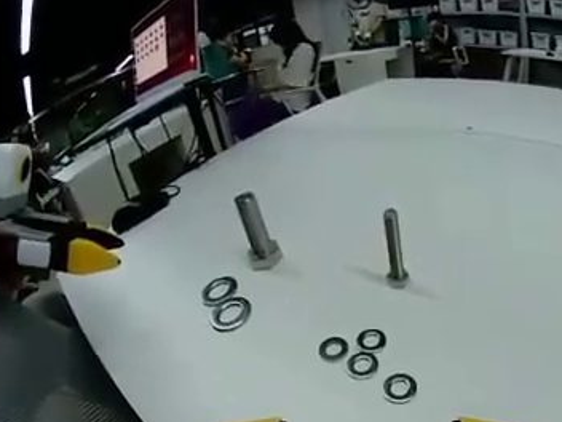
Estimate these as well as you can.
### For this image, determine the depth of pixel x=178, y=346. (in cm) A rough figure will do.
25 centimeters

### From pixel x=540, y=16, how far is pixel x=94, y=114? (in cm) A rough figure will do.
596 centimeters

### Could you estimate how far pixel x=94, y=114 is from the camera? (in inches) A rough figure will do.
145 inches

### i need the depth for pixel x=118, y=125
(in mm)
590 millimeters

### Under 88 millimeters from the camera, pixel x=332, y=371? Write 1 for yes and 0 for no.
0

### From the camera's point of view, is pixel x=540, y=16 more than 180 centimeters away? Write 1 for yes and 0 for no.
1

